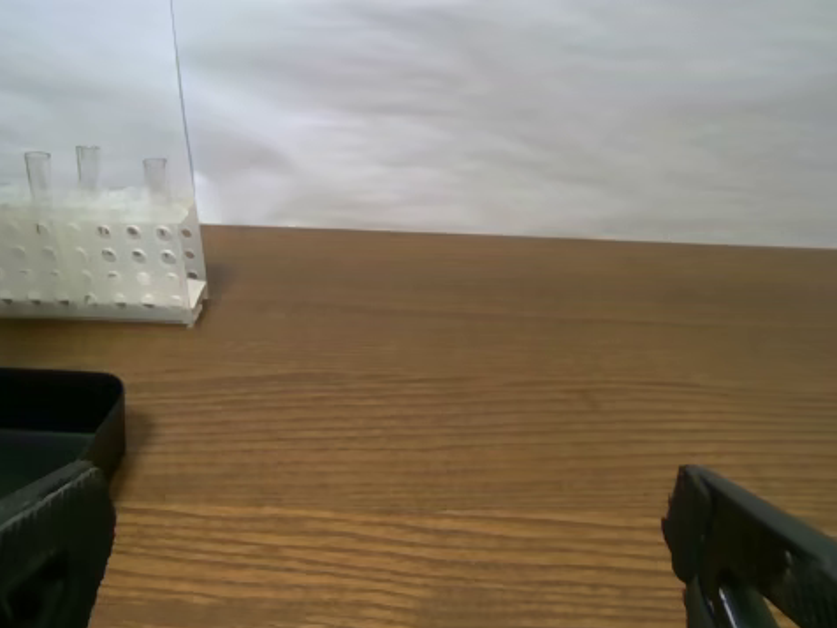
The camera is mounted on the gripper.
- gripper tip distance to the rack @ (74, 264): 40 cm
